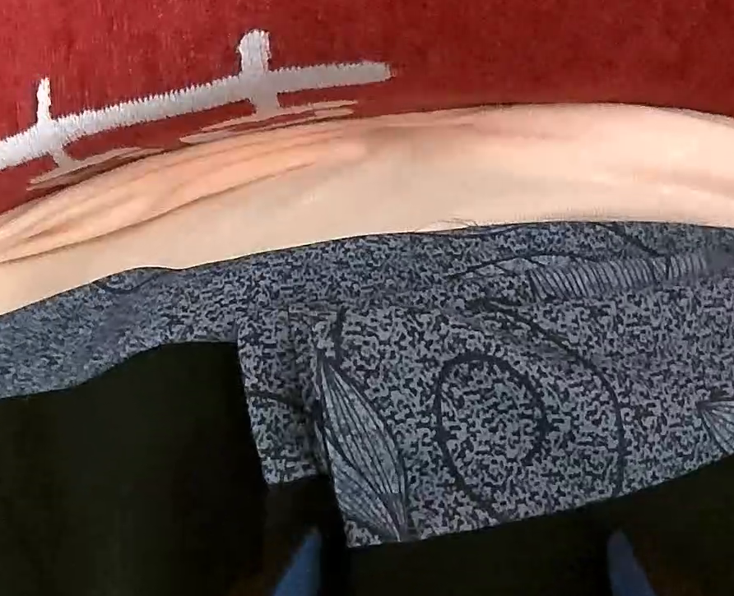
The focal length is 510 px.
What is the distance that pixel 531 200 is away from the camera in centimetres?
15.4

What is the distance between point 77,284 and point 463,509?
0.549ft

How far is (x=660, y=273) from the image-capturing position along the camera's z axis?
0.454 ft

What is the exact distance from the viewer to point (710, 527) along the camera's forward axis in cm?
10.5

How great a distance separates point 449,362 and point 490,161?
75 mm

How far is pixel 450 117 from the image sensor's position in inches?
6.54

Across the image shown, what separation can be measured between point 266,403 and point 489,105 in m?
0.12

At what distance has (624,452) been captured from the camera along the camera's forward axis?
0.12 meters

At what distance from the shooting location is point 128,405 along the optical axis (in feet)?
0.51

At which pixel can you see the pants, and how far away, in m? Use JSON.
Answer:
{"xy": [48, 538], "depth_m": 0.136}

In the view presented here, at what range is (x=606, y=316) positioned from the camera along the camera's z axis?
13.1 centimetres

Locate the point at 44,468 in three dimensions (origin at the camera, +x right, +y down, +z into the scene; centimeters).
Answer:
(-12.1, 5.3, 15.1)

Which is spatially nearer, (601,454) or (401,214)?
(601,454)

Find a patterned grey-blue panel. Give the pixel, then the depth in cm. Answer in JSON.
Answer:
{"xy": [478, 405], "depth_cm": 12.1}

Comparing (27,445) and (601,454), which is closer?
(601,454)

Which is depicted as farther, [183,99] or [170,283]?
[170,283]

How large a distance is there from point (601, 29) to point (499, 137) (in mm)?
54

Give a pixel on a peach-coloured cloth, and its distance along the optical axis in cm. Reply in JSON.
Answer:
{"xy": [378, 185], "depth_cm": 16.7}

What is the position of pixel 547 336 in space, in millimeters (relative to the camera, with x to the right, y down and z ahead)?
(47, 9, 127)

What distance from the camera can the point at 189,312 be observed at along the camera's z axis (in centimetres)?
16.1
